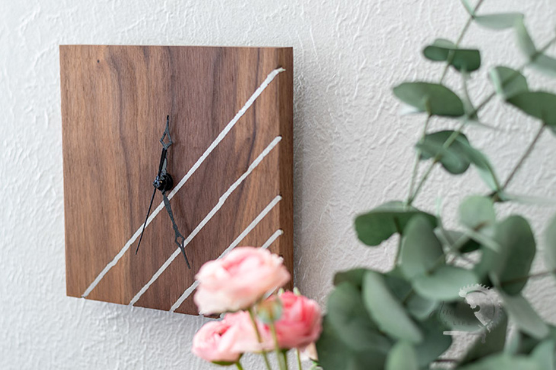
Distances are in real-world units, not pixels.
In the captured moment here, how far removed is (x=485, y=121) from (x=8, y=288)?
714 mm

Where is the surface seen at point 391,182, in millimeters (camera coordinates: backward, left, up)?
(-654, -118, 3)

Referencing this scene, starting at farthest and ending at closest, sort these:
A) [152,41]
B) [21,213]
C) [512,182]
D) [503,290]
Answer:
[21,213] > [152,41] > [512,182] > [503,290]

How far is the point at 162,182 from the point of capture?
71 cm

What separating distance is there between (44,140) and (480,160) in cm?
63

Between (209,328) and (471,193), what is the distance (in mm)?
302

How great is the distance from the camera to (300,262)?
2.32ft

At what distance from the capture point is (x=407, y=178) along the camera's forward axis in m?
0.65

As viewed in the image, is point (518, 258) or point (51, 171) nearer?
point (518, 258)

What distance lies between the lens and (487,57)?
1.97 ft

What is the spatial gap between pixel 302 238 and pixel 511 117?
0.25 m

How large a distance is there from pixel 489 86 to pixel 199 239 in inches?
13.7

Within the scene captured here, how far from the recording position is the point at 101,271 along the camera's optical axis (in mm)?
787

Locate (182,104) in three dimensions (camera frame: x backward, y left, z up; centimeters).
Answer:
(-70, 11, 9)

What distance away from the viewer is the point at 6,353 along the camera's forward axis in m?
0.96

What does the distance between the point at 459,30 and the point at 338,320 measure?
0.35 meters

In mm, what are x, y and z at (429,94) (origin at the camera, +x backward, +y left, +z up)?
(-430, -104, 62)

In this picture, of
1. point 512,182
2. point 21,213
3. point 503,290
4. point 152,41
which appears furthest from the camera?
point 21,213

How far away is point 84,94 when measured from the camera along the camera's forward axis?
2.50 ft

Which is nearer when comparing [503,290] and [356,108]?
[503,290]

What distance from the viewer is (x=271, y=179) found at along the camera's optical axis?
2.18ft

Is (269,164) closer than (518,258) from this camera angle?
No

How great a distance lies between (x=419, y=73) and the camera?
0.63 metres
